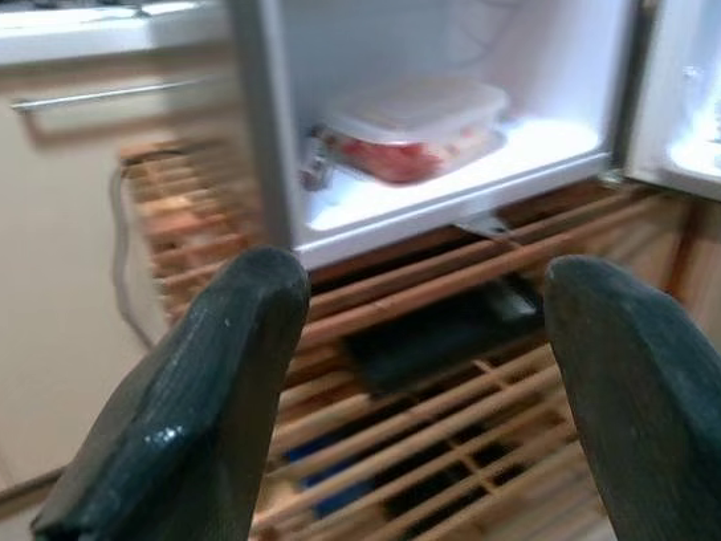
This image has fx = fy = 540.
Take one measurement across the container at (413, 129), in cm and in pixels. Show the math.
Real size ≈ 19.4 cm
Opposite edges: (335, 151), (508, 104)
Size in pixels = √((508 − 335)² + (151 − 104)²) = 179 px
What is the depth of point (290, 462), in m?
0.538
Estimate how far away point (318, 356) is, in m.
0.622
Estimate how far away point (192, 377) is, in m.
0.061
